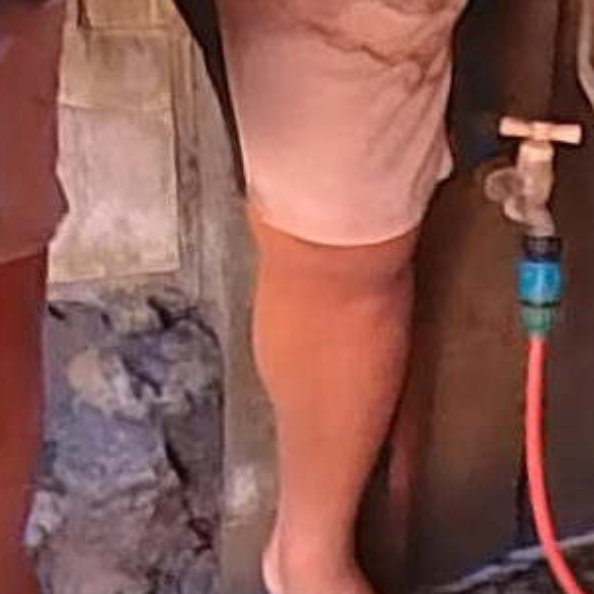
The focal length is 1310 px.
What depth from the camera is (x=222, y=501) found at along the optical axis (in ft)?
3.701

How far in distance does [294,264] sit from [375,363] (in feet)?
0.324

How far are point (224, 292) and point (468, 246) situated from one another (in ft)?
0.685

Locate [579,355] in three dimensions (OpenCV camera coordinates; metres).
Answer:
(0.278, 0.058, 1.277)

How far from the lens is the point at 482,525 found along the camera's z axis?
125.1 centimetres

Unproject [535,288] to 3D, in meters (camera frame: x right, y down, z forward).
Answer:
(0.180, -0.007, 0.979)

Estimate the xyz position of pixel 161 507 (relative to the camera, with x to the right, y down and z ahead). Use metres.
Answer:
(-0.112, 0.174, 1.077)

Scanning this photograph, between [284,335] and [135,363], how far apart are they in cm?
19.9

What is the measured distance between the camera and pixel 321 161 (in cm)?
72.7

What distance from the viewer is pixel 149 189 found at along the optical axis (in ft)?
3.571

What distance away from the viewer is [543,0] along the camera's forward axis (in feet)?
3.510

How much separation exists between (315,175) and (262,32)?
0.084 meters

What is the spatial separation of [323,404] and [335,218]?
9.13 inches

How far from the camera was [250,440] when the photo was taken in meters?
1.108

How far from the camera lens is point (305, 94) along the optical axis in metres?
0.709

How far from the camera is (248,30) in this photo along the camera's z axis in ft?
2.321

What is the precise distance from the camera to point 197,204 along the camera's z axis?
1.096m

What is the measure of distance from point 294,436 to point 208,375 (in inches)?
5.22
